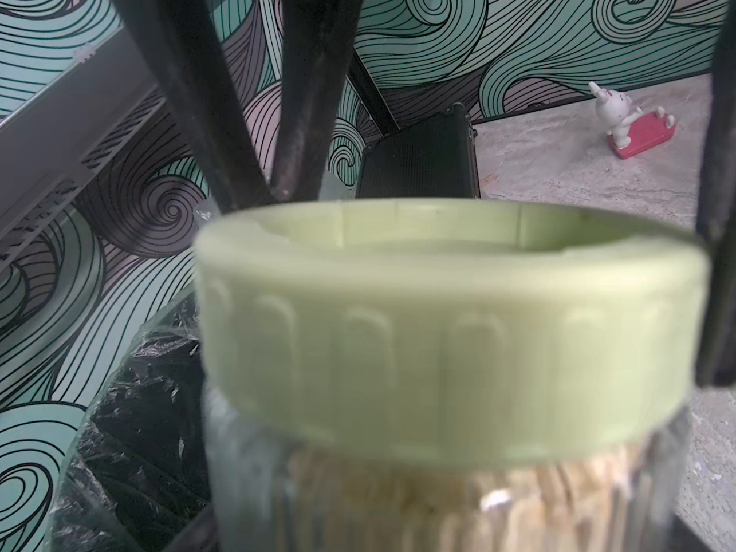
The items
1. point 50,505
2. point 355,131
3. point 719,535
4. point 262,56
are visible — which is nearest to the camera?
point 719,535

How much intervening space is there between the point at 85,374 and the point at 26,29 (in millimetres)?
360

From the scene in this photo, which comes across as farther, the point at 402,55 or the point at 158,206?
the point at 402,55

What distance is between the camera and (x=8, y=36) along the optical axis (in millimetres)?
456

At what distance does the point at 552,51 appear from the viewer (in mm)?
607

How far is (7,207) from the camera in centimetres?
33.9

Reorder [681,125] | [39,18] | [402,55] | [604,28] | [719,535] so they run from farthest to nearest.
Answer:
[402,55]
[604,28]
[39,18]
[681,125]
[719,535]

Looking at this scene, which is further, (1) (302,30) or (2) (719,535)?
(2) (719,535)

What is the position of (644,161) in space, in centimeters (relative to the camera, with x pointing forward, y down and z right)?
(44.0, -13.8, 35.5)

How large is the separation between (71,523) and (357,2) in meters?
0.31

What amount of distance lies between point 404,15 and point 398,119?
0.704 feet

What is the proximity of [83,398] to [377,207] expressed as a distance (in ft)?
1.84

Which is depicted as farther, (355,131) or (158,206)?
(355,131)

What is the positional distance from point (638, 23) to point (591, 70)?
0.09m

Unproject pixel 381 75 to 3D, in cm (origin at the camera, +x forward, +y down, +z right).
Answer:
(79.3, -39.1, 3.1)

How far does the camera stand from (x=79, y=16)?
49.5 cm

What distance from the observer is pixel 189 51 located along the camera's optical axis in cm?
7.2

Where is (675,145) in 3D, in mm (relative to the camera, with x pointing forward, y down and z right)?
(427, -155, 390)

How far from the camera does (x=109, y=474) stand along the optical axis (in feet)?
0.97

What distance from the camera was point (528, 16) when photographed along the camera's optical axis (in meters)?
0.58

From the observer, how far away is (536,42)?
1.996ft

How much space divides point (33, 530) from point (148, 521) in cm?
32.8

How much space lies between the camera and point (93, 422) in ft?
1.02
